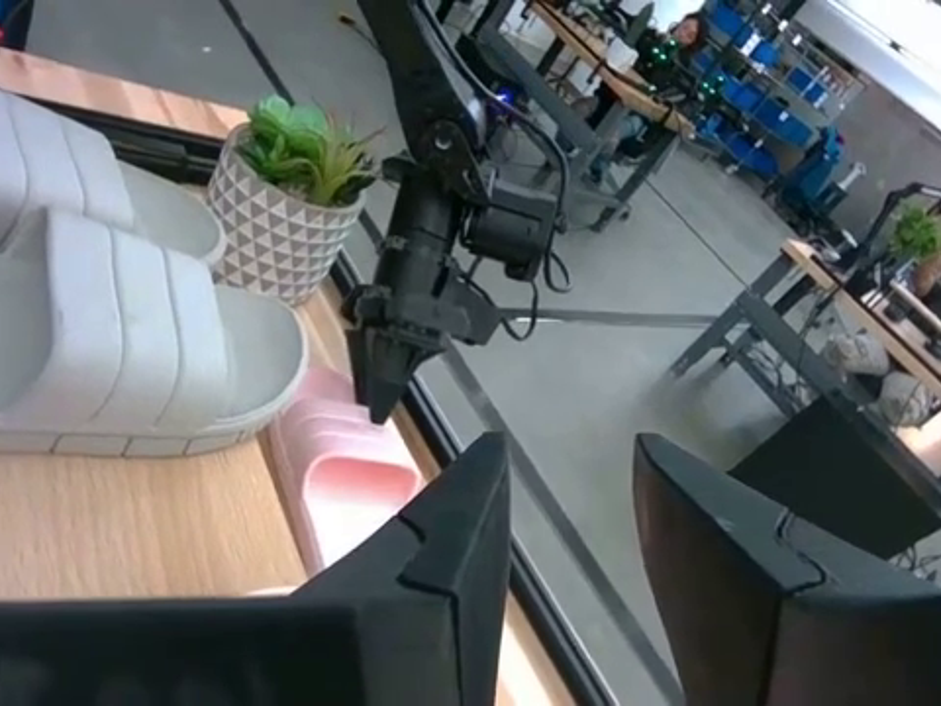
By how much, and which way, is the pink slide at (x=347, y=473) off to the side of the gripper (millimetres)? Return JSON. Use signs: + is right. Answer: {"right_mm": -144}
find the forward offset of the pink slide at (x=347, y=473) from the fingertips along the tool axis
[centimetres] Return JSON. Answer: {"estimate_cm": 31.6}
